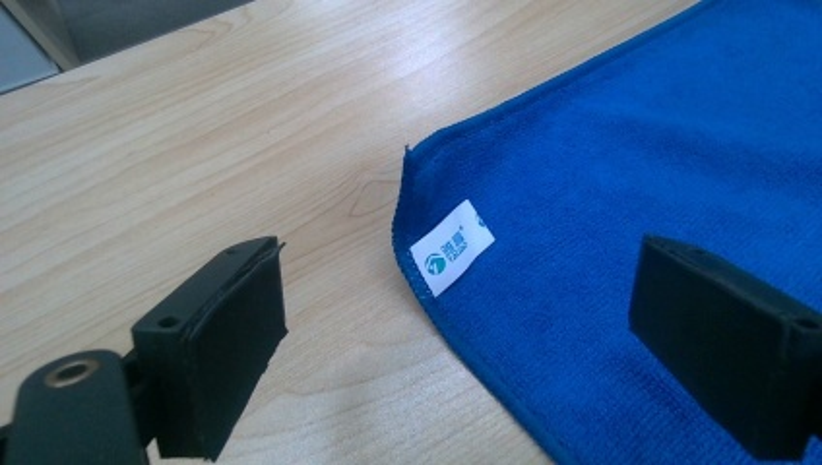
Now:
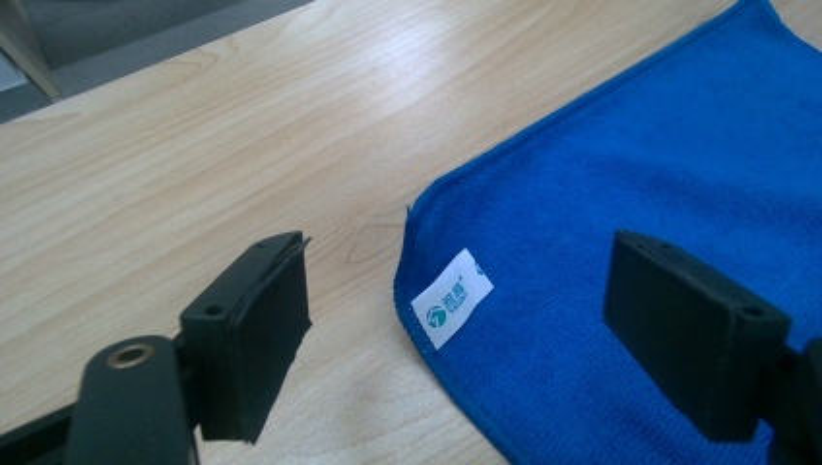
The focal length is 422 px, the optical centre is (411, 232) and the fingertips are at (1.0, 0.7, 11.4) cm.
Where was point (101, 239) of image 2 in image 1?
[115, 191]
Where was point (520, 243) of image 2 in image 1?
[524, 199]
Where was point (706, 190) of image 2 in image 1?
[719, 150]
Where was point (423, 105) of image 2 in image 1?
[431, 70]
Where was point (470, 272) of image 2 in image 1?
[471, 223]
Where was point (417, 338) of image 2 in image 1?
[415, 283]
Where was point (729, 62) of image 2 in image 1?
[749, 28]
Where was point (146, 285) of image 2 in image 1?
[155, 234]
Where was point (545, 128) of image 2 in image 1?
[553, 89]
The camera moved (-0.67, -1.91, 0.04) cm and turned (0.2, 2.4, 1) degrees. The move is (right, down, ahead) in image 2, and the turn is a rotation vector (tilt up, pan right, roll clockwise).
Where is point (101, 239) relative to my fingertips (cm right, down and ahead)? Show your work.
In image 1: (115, 191)
Lens distortion: small
With the camera's turn undone = (115, 191) rotated by (-0.2, -2.4, -1) degrees = (87, 197)
Disparity in y = 197 − 239 = -42 px
Pixels from centre = 197 − 232 = -35 px
Depth = (focal length × move down − pixels from centre × move ahead) ÷ disparity = (422 × (-1.91) − (-35) × 0.04) ÷ (-42) = (-806.02 − (-1.4)) ÷ (-42) = -804.62 ÷ (-42) = 19.2 cm
Right of the camera ≈ -14.3 cm
Down from the camera ≈ 0.3 cm
Offset = (right, down, depth) − fingertips = (-14.3, 0.3, 19.2) − (1.0, 0.7, 11.4) = (-15.3, -0.4, 7.8) cm
Would closing now pinch that exact spot? no
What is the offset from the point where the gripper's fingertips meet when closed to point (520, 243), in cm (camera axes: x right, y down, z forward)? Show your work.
In image 1: (524, 199)
Lens distortion: small
With the camera's turn undone = (524, 199) rotated by (-0.2, -2.4, -1) degrees = (505, 199)
Disparity in y = 199 − 243 = -44 px
Pixels from centre = 199 − 232 = -33 px
Depth = (focal length × move down − pixels from centre × move ahead) ÷ disparity = (422 × (-1.91) − (-33) × 0.04) ÷ (-44) = (-806.02 − (-1.32)) ÷ (-44) = -804.7 ÷ (-44) = 18.3 cm
Right of the camera = (x − centre x) × depth ÷ focal length = (520 − 411) × 18.3 ÷ 422 = 4.7 cm
Down from the camera = (y − centre y) × depth ÷ focal length = (243 − 232) × 18.3 ÷ 422 = 0.5 cm
Offset = (right, down, depth) − fingertips = (4.7, 0.5, 18.3) − (1.0, 0.7, 11.4) = (3.7, -0.2, 6.9) cm
Would closing now pinch that exact spot? no
